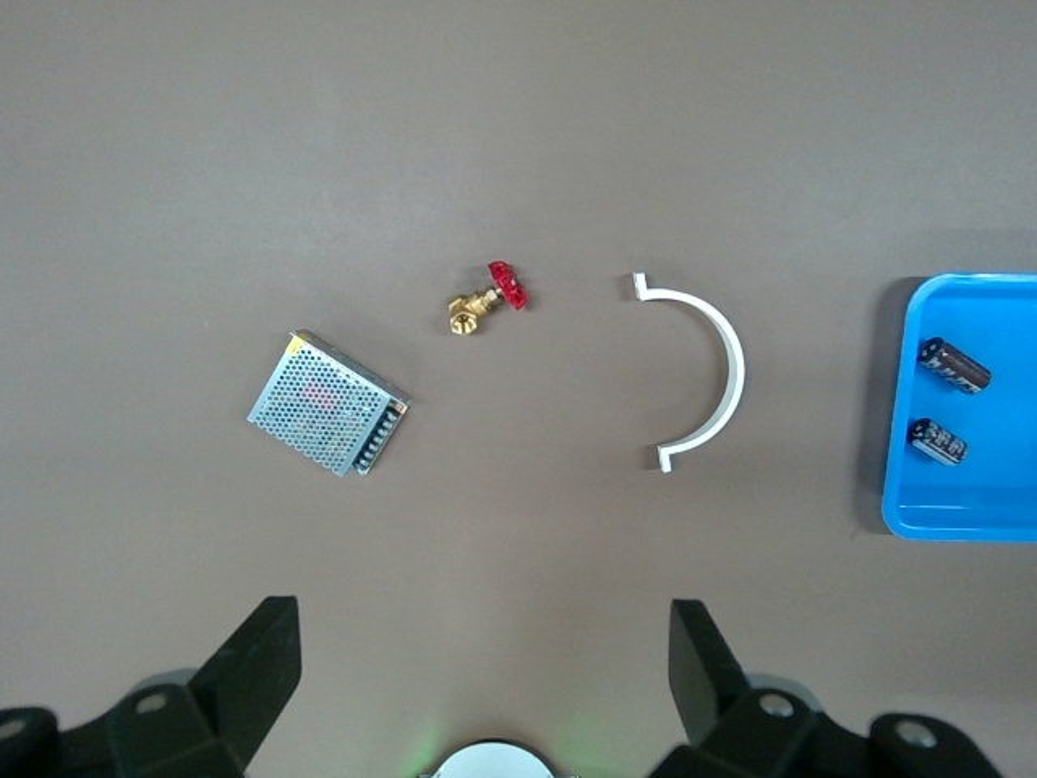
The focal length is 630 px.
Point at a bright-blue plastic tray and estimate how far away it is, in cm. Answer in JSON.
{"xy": [981, 498], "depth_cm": 64.6}
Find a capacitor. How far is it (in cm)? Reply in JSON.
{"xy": [937, 355], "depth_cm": 59.8}
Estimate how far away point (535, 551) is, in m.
0.67
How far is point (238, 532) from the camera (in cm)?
67.1
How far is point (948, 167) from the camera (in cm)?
59.0
